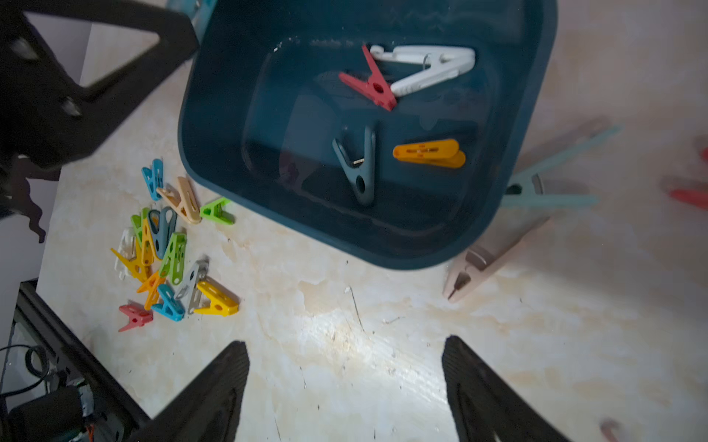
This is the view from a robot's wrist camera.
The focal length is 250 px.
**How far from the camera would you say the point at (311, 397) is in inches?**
Roughly 8.6 inches

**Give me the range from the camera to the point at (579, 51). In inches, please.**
Roughly 6.3 inches

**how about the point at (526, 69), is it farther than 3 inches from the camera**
Yes

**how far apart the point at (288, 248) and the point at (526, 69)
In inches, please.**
Roughly 8.3 inches

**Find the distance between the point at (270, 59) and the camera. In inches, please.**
Roughly 10.0 inches

